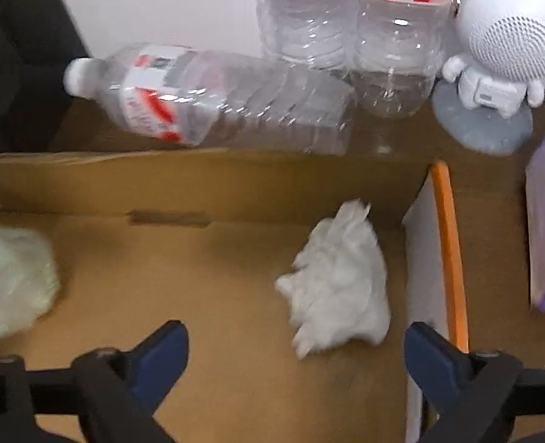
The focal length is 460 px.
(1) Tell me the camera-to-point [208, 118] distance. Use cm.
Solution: 27.7 cm.
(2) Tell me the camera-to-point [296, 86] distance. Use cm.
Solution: 27.4 cm.
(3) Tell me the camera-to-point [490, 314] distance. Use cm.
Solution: 24.8 cm.
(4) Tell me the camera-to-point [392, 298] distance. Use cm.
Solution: 25.6 cm.
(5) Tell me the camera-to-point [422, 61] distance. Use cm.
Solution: 28.6 cm.
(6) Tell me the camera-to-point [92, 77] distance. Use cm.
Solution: 32.1 cm.
